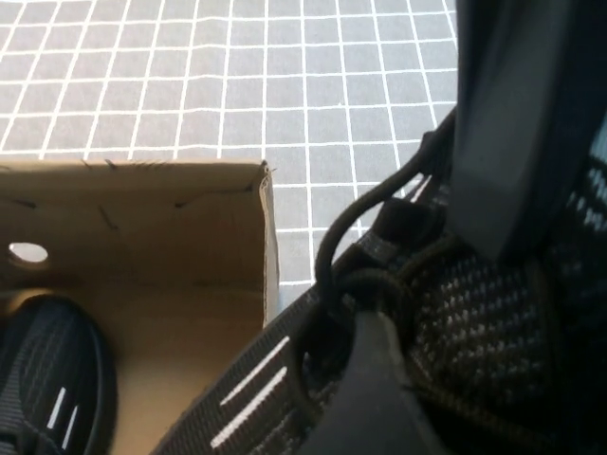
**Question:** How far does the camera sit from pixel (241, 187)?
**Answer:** The camera is 12.8 inches from pixel (241, 187).

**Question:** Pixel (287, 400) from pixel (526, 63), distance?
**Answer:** About 2.9 inches, straight-line.

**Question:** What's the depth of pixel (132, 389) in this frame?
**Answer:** Roughly 14.5 inches from the viewpoint.

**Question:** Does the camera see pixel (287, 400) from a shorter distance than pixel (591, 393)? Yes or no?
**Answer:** no

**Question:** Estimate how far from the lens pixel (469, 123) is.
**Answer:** It's about 4.3 inches away.

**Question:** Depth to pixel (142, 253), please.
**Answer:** Close to 15.2 inches.

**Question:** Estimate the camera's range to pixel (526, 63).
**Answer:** I'd say 3.7 inches.

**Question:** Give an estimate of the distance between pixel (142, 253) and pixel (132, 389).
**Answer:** I'd say 3.5 inches.

